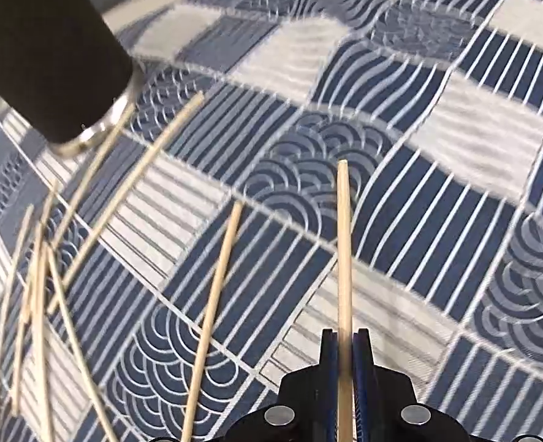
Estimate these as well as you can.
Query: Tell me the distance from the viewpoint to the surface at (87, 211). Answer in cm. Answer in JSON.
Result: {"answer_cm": 26.1}
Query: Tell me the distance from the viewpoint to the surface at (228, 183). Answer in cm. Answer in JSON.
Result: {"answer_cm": 22.8}
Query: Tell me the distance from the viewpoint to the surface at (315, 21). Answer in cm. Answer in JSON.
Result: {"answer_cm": 27.2}
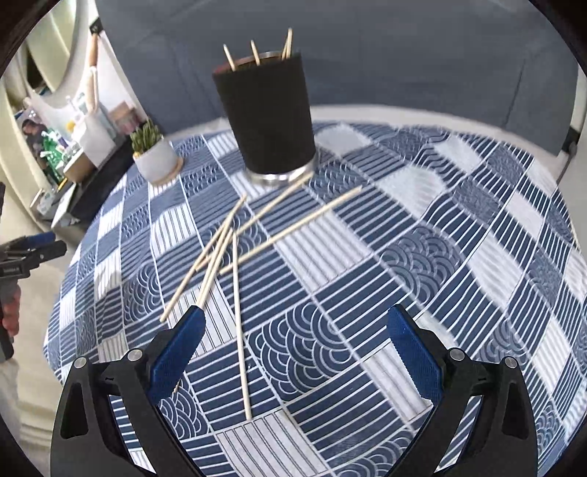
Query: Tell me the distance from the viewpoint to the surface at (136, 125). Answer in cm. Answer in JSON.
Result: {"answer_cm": 46.1}
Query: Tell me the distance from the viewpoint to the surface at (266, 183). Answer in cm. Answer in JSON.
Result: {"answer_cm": 29.9}
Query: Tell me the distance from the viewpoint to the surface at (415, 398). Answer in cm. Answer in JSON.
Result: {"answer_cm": 13.3}
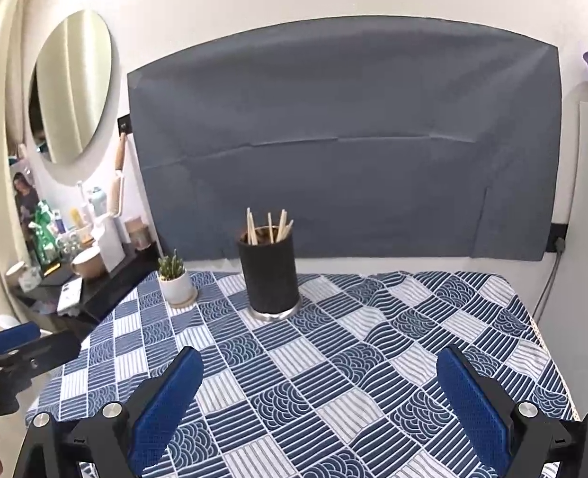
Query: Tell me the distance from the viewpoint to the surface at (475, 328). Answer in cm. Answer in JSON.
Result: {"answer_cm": 45.6}
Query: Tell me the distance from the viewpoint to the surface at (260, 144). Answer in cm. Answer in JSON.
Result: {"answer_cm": 68.1}
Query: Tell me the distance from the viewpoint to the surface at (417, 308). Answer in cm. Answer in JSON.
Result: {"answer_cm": 54.1}
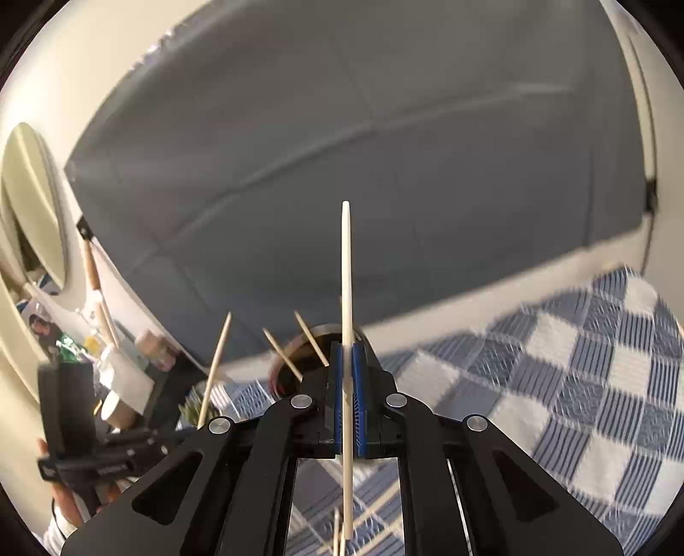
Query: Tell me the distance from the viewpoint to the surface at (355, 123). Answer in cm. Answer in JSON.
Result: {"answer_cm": 27.7}
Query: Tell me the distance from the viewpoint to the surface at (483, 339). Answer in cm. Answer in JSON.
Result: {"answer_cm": 35.3}
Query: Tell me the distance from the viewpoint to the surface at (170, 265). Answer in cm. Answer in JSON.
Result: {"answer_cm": 41.2}
